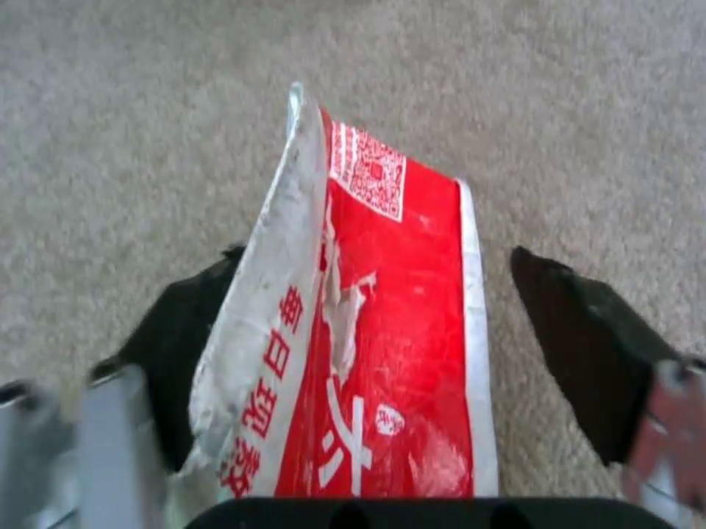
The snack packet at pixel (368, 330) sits 5.0 in from the camera.
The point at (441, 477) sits 4.5 in from the camera.
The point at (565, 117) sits 8.1 in from the camera.
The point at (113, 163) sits 6.7 in from the camera.
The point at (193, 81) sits 7.7 in from the camera.
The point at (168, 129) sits 7.1 in from the camera.
